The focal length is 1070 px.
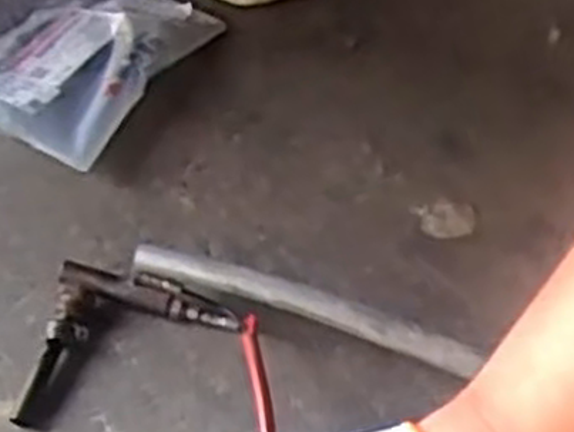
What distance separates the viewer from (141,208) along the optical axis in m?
0.667

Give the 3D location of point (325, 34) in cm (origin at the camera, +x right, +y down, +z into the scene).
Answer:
(2.6, -12.6, 76.7)

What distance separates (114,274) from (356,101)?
209 millimetres

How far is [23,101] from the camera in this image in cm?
69.5

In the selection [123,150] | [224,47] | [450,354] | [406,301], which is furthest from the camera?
[224,47]

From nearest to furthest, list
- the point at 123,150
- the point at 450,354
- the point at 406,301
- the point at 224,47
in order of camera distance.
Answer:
the point at 450,354, the point at 406,301, the point at 123,150, the point at 224,47

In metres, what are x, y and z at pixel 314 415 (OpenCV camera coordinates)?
(0.015, 0.108, 0.573)

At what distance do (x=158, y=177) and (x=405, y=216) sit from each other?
0.515ft

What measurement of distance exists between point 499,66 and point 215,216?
0.760ft

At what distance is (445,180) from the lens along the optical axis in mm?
674

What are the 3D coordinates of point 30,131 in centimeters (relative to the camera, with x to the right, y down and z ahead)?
(-16.6, -5.5, 68.7)

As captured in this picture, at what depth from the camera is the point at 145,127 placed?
699 mm

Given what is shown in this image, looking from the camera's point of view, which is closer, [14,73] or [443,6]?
[14,73]

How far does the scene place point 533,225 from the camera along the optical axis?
2.097 ft

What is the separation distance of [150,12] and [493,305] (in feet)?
1.083

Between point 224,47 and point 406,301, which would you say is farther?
point 224,47

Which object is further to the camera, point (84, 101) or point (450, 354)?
point (84, 101)

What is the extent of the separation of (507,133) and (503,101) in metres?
0.031

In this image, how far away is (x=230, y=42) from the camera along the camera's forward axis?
2.494 feet

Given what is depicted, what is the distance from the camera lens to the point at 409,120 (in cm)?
71.3

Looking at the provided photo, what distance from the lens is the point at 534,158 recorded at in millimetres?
679

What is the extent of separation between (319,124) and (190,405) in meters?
0.225

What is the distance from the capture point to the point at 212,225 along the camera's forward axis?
65.3 centimetres
